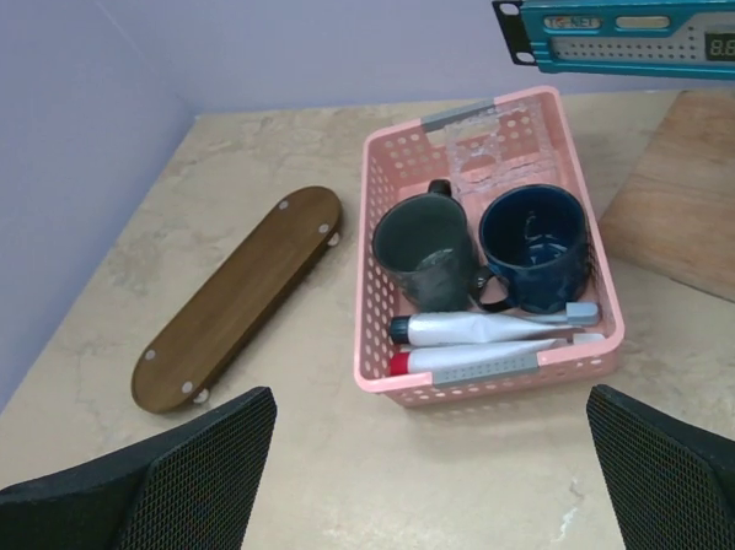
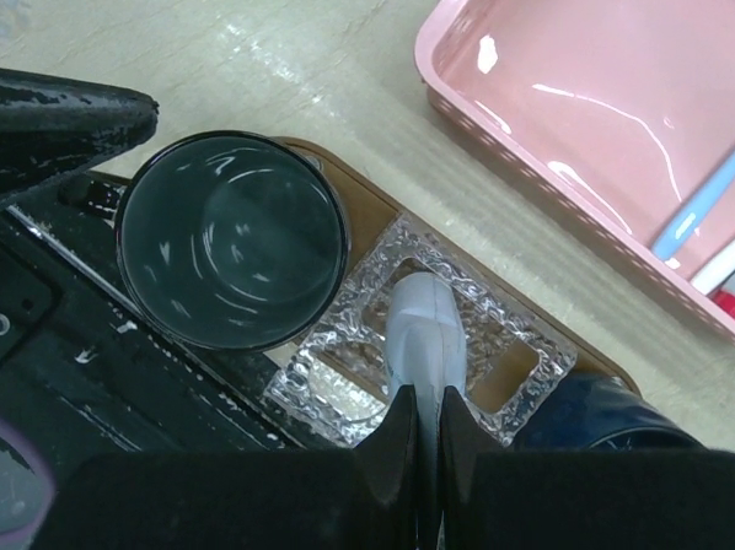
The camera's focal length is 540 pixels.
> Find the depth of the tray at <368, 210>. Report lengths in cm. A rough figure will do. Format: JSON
{"estimate_cm": 30}
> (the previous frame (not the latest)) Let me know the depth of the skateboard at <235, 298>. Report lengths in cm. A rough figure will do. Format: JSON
{"estimate_cm": 59}
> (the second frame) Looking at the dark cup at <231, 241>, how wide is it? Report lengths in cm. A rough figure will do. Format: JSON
{"estimate_cm": 9}
